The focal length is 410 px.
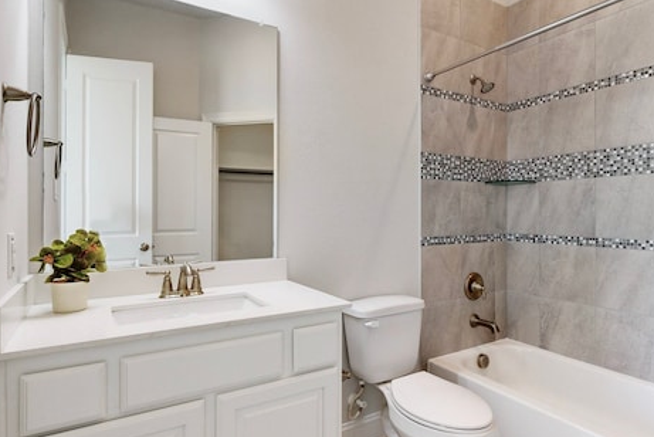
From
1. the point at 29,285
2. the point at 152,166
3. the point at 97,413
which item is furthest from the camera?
the point at 152,166

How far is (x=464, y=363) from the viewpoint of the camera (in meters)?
2.30

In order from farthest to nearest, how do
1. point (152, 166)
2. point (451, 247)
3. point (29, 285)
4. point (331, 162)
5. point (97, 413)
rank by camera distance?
point (451, 247), point (331, 162), point (152, 166), point (29, 285), point (97, 413)

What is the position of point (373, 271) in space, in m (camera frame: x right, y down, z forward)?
(0.25, 0.28, 2.17)

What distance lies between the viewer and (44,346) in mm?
1058

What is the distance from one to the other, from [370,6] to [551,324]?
206cm

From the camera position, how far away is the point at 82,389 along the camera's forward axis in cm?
110

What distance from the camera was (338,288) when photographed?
6.77 feet

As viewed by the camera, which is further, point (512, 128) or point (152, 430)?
point (512, 128)

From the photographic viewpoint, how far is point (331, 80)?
2.02m

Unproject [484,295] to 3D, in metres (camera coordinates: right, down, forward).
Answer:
(1.00, 0.48, 2.53)

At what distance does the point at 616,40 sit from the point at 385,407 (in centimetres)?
225

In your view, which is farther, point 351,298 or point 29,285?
point 351,298

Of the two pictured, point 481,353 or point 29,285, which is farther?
point 481,353

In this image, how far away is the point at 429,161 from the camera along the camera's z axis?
7.57 ft

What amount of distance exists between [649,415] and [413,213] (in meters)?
1.49

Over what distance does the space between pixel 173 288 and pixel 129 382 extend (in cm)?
57

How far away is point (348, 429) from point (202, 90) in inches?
69.1

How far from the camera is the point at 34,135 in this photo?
1.41 m

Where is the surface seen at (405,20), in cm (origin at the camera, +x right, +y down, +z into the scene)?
(44, -109, 223)

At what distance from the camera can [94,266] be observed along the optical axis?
56.8 inches

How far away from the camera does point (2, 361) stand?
3.35ft

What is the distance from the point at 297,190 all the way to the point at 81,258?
34.4 inches
